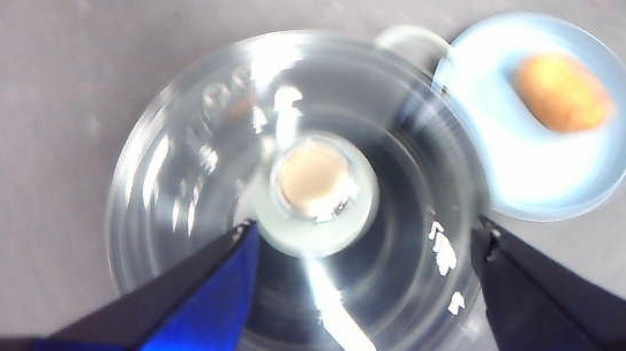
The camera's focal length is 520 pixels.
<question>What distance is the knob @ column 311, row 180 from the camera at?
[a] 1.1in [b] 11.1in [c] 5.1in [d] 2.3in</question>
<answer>b</answer>
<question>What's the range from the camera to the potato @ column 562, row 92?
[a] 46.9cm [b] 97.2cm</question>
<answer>a</answer>
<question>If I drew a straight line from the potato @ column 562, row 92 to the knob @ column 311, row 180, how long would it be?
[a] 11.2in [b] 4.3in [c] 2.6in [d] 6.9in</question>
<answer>a</answer>
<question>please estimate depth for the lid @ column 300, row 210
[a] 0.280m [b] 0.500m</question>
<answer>a</answer>
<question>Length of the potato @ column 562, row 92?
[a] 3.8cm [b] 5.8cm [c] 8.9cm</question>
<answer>c</answer>
